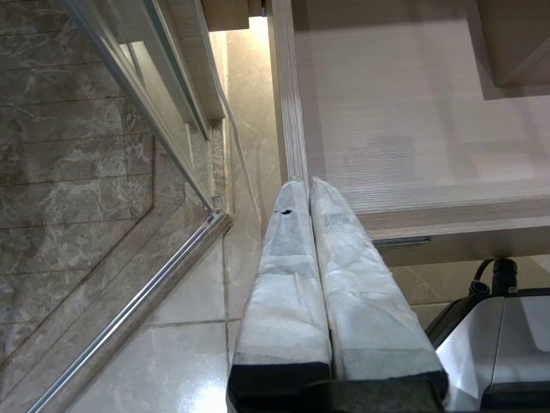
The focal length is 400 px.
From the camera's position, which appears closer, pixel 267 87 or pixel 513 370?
pixel 513 370

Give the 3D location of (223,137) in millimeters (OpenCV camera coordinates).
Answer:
(-80, -100, 572)

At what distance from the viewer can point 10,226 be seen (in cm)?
53.1

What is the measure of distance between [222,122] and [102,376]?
379 millimetres

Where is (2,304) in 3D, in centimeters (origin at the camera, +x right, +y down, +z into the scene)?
(-36.2, 12.9, 50.2)

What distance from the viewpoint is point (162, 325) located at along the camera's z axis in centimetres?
51.3

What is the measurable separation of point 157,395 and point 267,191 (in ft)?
1.012

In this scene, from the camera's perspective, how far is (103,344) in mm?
486

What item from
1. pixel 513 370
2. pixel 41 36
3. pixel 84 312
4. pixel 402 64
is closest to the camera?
pixel 513 370

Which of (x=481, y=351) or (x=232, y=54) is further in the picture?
(x=232, y=54)

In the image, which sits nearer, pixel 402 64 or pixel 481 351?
pixel 481 351

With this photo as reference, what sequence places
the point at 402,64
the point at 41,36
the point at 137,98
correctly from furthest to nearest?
the point at 41,36, the point at 402,64, the point at 137,98

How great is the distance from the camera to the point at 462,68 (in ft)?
1.278

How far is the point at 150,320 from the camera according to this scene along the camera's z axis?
51.5 cm

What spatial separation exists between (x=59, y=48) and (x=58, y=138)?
0.512ft

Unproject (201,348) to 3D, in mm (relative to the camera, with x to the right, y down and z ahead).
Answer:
(-99, 186, 506)

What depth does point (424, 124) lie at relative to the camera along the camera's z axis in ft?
1.234

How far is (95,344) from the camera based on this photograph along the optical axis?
48.4 centimetres

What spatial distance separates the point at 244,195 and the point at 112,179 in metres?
0.191

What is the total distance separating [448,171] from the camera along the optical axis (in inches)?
14.38

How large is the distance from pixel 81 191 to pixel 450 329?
0.495 meters

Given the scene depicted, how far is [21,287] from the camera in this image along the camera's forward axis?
1.665 feet

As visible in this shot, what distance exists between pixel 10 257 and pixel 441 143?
1.808ft
